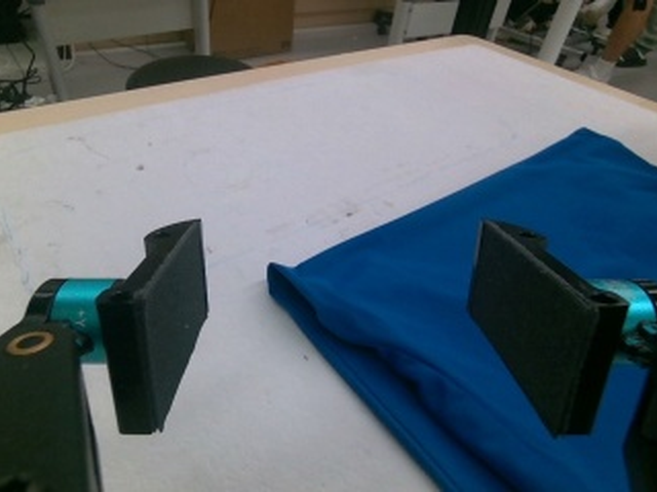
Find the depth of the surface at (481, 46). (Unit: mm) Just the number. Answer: 642
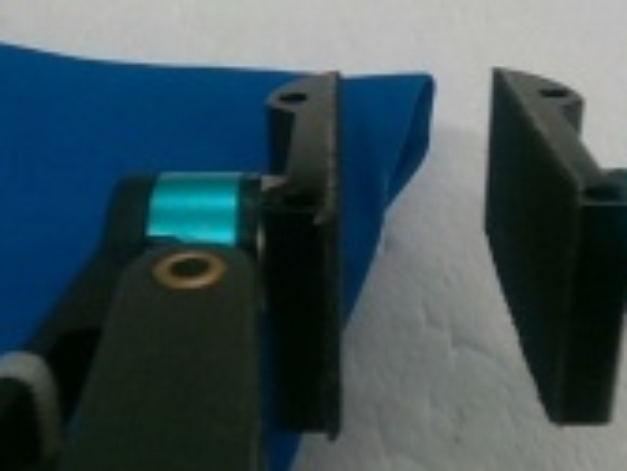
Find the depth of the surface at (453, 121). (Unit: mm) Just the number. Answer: 150
